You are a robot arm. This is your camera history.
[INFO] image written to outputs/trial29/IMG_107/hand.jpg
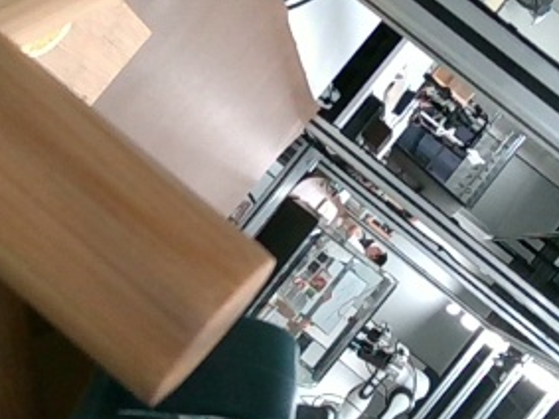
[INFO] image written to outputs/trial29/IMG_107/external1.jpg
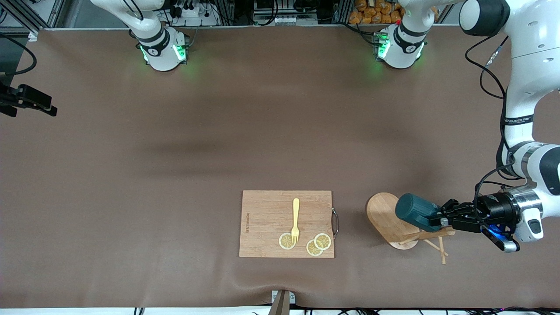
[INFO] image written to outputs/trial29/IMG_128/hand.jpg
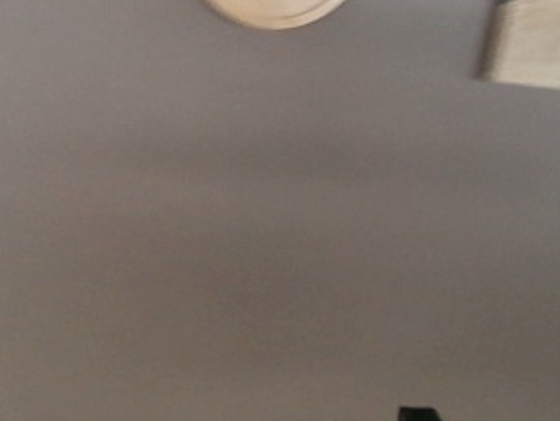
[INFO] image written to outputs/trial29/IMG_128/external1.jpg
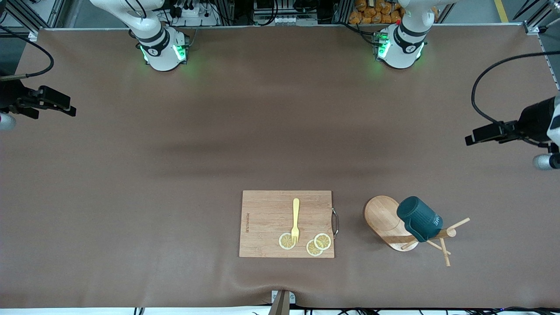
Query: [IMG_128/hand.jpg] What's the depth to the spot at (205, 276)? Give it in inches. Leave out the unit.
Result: 24.7
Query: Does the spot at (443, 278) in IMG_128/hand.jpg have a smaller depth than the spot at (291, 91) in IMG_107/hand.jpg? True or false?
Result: True.
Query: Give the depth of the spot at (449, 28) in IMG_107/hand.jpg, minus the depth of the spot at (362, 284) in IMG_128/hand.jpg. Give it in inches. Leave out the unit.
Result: -5.5
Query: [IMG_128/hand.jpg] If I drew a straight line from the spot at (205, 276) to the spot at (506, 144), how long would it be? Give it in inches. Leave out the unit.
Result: 10.8
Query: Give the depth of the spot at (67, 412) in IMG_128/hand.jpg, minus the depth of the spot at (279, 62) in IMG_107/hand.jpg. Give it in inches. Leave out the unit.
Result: -23.4
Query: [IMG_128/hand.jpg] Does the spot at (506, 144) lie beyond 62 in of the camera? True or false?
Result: False.
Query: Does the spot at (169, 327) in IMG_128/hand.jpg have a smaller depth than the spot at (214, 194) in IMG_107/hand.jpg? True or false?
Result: True.
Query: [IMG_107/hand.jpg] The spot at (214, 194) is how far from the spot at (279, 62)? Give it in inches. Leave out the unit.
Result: 13.5
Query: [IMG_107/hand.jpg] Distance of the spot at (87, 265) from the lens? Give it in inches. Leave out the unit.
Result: 3.6
